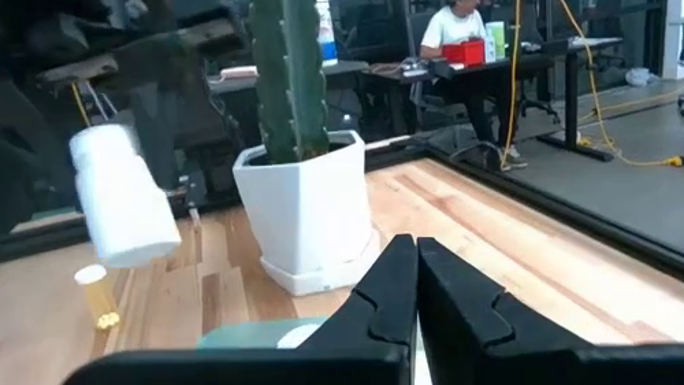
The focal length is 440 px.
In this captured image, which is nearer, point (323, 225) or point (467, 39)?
point (323, 225)

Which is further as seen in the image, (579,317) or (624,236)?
(624,236)

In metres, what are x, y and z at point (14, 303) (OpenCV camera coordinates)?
(-0.379, 0.128, 0.548)

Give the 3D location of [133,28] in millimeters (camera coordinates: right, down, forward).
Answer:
(-118, -94, 257)

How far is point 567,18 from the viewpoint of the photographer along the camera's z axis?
3483 mm

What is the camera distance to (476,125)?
2.878 metres

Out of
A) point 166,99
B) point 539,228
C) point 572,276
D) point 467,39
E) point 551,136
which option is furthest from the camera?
point 551,136

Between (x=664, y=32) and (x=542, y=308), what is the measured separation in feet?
16.391

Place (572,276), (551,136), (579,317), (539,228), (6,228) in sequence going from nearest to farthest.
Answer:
(579,317) → (572,276) → (539,228) → (6,228) → (551,136)

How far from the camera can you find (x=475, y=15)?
250.3 cm

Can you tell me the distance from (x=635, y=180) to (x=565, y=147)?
715 millimetres

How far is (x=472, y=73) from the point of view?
2565 millimetres

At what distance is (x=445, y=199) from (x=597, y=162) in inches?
110.51

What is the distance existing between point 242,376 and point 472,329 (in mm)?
37

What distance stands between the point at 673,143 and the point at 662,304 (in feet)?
11.034

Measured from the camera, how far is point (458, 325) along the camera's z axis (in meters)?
0.068

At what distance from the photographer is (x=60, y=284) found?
0.572 metres

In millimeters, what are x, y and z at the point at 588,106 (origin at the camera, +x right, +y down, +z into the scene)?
(2297, -801, 3897)

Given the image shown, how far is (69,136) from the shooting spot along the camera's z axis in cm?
25.8

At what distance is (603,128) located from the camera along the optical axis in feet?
11.336

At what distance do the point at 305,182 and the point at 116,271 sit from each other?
321 millimetres

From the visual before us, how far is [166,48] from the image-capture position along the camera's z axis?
0.269 meters
